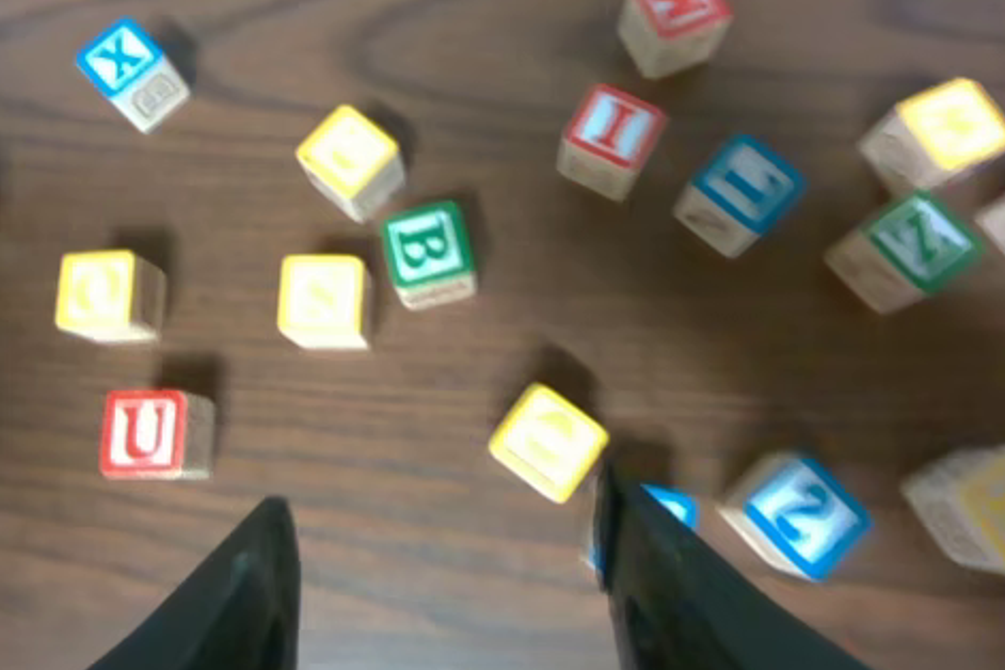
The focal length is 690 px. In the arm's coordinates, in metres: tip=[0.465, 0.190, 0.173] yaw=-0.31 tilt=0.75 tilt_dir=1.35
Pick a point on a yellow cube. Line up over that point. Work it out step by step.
Yellow cube: pixel (551, 438)
Where the gripper would land: (468, 531)
Gap right in the picture ≈ 0.030 m
Gap up in the picture ≈ 0.031 m
Picture right, in the arm's axes = (cos(yaw), sin(yaw)) = (cos(-0.31), sin(-0.31)) = (0.952, -0.305)
Picture up, in the arm's axes = (-sin(yaw), cos(yaw)) = (0.305, 0.952)
Move = gap right * picture right + gap up * picture up = 0.030 * (0.952, -0.305) + 0.031 * (0.305, 0.952) = (0.038, 0.020) m
Target = tip + move = (0.465, 0.190) + (0.038, 0.020) = (0.503, 0.210) m
Length of the move = sqrt(0.038^2 + 0.020^2) = 0.043 m
Lined up before the move (within 0.02 m)? 0.043 >= 0.02, so no
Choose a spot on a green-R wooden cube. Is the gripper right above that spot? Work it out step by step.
Green-R wooden cube: pixel (427, 250)
Where the gripper would land: (468, 531)
Gap right in the picture ≈ -0.012 m
Gap up in the picture ≈ 0.100 m
Picture right, in the arm's axes = (cos(yaw), sin(yaw)) = (cos(-0.31), sin(-0.31)) = (0.952, -0.305)
Picture up, in the arm's axes = (-sin(yaw), cos(yaw)) = (0.305, 0.952)
Move = gap right * picture right + gap up * picture up = -0.012 * (0.952, -0.305) + 0.100 * (0.305, 0.952) = (0.019, 0.099) m
Target = tip + move = (0.465, 0.190) + (0.019, 0.099) = (0.484, 0.289) m
Length of the move = sqrt(0.019^2 + 0.099^2) = 0.101 m
Lined up (within 0.02 m)? 0.101 >= 0.02, so no
